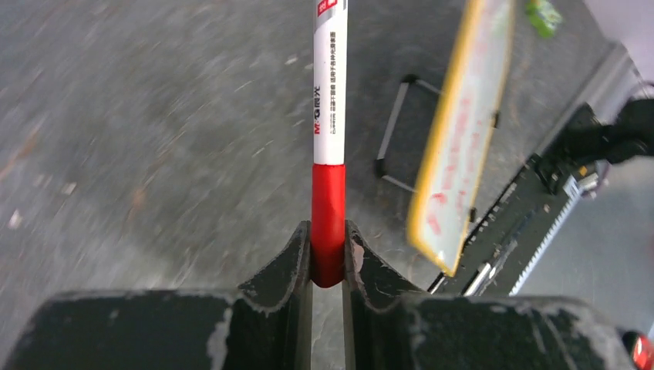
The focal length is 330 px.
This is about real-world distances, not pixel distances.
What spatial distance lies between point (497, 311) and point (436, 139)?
0.206 metres

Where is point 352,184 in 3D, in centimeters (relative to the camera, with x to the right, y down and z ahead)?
(2.7, -0.2, 42.6)

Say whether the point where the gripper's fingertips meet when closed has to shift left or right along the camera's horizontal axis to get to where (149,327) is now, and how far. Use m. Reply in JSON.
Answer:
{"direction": "left", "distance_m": 0.016}

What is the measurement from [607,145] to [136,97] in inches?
26.06

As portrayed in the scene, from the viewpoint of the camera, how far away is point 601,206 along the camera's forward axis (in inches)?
24.89

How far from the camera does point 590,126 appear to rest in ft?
1.863

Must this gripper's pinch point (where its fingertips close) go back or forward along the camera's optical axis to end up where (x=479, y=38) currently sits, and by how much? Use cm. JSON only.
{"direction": "forward", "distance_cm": 12.3}

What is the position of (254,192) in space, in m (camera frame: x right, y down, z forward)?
(-0.088, 0.007, 0.376)

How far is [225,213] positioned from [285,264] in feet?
0.937

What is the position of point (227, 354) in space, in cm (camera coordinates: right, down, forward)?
(-1.3, 2.0, 4.0)

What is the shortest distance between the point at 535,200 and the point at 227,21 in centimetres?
54.0

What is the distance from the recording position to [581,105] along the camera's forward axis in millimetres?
622

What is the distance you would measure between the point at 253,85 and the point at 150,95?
0.107m

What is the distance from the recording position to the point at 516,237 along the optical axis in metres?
0.535

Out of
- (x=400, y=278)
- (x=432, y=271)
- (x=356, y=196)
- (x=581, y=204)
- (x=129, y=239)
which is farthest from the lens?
(x=581, y=204)

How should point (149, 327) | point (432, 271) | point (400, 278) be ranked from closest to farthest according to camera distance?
point (149, 327)
point (400, 278)
point (432, 271)

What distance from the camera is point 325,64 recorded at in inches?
4.00

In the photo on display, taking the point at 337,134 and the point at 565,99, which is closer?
the point at 337,134

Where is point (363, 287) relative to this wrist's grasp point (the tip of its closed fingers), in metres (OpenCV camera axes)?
(0.009, 0.005, -0.070)

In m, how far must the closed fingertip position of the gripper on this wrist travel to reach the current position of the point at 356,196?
0.280

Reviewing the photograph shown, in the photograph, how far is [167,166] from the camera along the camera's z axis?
34.3 cm

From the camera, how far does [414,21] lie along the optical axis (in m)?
0.481

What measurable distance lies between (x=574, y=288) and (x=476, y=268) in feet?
0.773

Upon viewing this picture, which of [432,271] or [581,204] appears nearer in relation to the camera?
[432,271]

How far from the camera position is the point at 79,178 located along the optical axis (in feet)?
1.023

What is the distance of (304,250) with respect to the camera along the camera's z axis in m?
0.108
